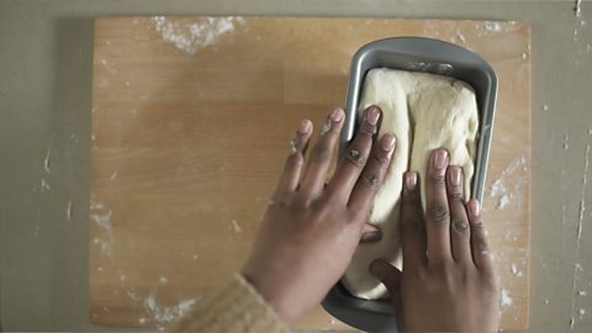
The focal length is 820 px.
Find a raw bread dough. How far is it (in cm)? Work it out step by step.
Pixel: (416, 135)
Edges: (361, 297), (438, 75)
Size in pixels = √((438 - 361)² + (297 - 75)²) = 235 px
Real size ≈ 20.0 cm
Distance = focal length · real size / size in pixels = 820 · 20.0 / 235 = 69.8 cm
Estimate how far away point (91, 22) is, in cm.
80.9
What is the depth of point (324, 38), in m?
0.78
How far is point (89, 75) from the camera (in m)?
0.81
